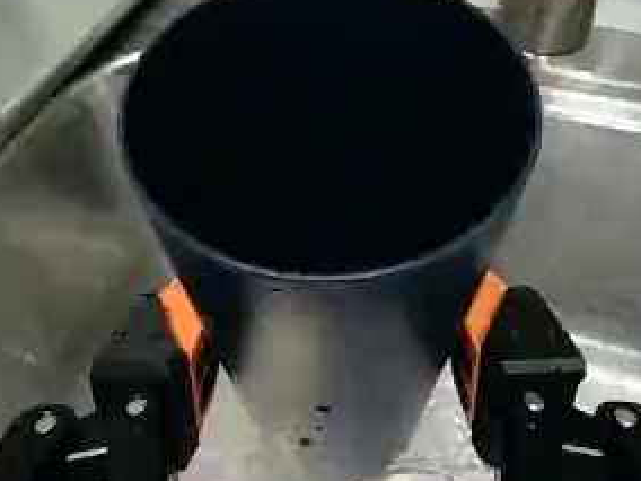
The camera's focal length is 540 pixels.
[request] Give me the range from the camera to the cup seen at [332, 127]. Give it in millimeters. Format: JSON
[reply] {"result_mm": 153}
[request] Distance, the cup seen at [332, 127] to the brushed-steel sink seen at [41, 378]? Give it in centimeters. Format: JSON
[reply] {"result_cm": 29.8}
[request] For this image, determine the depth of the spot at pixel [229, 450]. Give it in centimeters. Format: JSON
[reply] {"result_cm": 40.3}
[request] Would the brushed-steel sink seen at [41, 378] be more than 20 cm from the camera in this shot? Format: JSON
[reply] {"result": true}
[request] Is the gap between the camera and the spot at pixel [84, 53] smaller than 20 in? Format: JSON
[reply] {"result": true}
